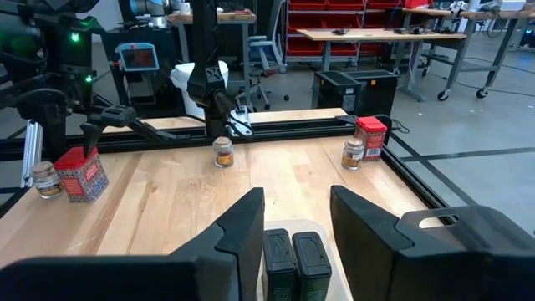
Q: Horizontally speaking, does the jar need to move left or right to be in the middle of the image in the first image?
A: right
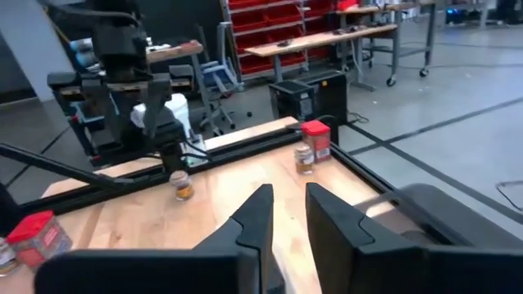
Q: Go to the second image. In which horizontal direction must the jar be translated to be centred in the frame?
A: right
